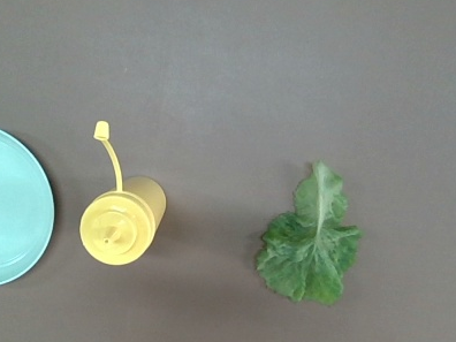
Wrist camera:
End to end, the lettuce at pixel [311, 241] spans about 15.3 centimeters.
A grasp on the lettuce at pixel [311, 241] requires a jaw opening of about 10.9 centimeters.
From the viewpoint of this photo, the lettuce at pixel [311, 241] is 52.7 centimeters away.
